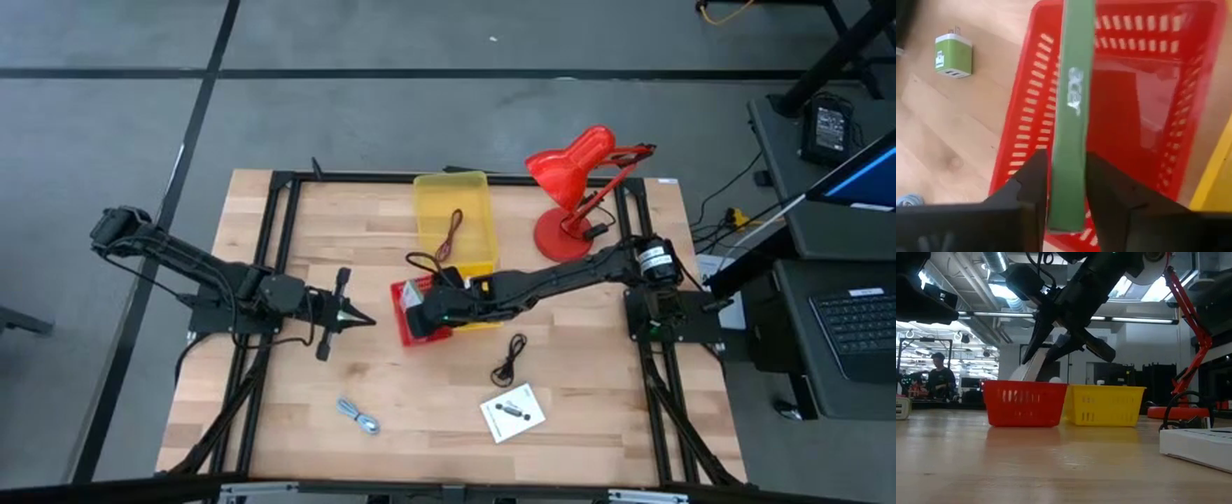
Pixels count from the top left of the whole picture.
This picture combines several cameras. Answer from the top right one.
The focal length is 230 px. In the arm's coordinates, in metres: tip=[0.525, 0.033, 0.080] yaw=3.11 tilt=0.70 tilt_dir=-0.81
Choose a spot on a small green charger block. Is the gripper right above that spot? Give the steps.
Small green charger block: pixel (953, 55)
Where the gripper would land: (1116, 159)
Error right in the image ~ -0.158 m
Error up in the image ~ 0.108 m
Image right, in the arm's axes = (cos(yaw), sin(yaw)) = (cos(3.11), sin(3.11)) = (-1.000, 0.032)
Image up, in the arm's axes = (-sin(yaw), cos(yaw)) = (-0.032, -1.000)
Move = error right * image right + error up * image up = -0.158 * (-1.000, 0.032) + 0.108 * (-0.032, -1.000) = (0.155, -0.113) m
New position = tip + move = (0.525, 0.033) + (0.155, -0.113) = (0.680, -0.080) m
Distance to move = sqrt(0.155**2 + (-0.113)**2) = 0.192 m
Lined up (within 0.02 m)? 0.192 >= 0.02, so no
